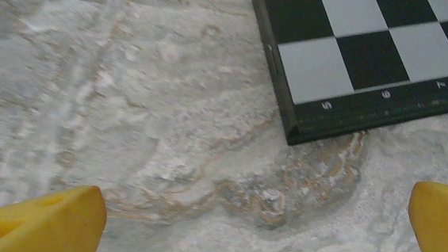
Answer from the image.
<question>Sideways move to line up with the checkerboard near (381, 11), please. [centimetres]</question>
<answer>Something like 9 centimetres right.</answer>
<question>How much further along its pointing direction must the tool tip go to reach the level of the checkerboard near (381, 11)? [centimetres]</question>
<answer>15 centimetres ahead.</answer>
